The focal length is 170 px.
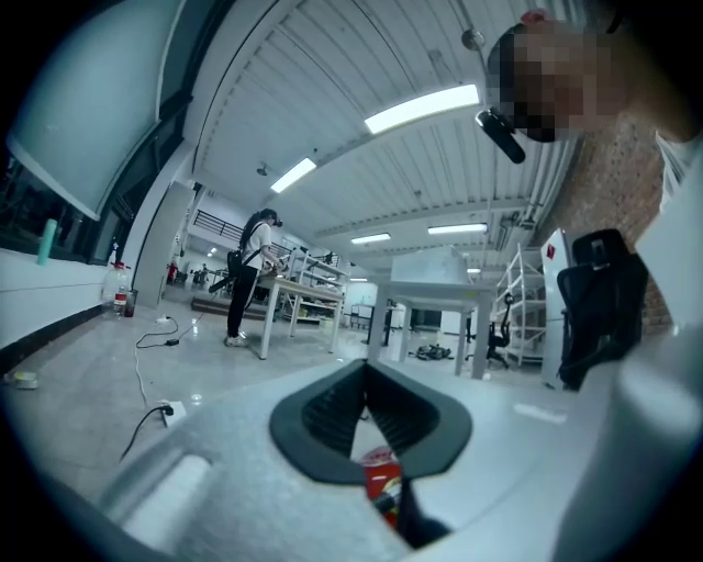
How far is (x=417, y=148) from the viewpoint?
1846mm

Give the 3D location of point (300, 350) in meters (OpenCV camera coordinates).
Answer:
(-0.657, 0.825, 1.751)

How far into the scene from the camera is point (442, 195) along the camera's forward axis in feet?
8.619

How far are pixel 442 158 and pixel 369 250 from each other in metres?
3.564

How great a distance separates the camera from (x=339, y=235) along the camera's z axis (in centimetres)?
442.9

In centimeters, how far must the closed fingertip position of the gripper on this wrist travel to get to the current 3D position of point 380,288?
72.3

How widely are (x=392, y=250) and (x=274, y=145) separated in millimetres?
4132

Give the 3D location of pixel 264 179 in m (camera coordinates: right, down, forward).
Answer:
(-1.879, -2.006, 2.765)

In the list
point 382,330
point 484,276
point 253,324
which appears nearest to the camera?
point 382,330

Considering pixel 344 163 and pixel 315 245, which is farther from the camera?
pixel 315 245

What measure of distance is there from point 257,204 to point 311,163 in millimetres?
2539

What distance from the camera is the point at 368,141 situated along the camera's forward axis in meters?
1.751

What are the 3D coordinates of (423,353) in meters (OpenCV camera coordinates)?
(0.966, 1.107, 2.216)

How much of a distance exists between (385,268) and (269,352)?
4.144 m

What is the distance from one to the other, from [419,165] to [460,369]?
2.658 m

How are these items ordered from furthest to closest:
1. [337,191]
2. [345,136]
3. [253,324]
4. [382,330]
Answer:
[337,191], [253,324], [345,136], [382,330]

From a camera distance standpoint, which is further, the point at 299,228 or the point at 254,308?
the point at 299,228

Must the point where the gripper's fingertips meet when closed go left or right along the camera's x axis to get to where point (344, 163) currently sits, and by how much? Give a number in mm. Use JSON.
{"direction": "left", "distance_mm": 205}

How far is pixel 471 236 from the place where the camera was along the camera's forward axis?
365.8cm

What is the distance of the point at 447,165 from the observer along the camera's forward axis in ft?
6.490

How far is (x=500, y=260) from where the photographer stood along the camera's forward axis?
413.5 cm

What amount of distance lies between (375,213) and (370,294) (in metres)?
2.285

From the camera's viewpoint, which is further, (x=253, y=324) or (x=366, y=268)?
(x=366, y=268)

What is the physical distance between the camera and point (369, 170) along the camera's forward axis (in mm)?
2414

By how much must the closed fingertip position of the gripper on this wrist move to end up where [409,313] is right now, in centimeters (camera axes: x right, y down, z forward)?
(44.5, 25.1, 129.4)

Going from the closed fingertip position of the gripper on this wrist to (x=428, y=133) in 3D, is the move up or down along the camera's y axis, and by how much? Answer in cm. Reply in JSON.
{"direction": "up", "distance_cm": 189.3}

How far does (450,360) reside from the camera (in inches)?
84.85
